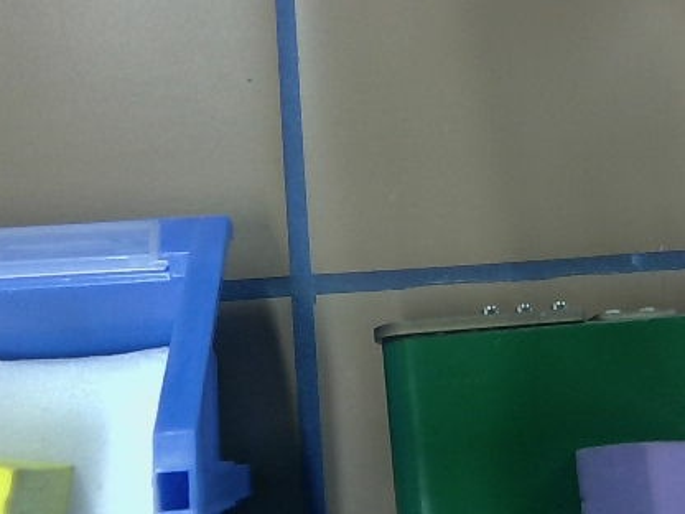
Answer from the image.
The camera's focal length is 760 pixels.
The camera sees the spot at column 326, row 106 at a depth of 37.2 cm.
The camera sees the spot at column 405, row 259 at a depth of 35.4 cm.
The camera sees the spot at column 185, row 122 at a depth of 36.9 cm.
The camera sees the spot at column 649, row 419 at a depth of 26.7 cm.
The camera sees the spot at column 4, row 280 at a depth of 28.3 cm.
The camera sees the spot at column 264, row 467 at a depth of 33.0 cm.
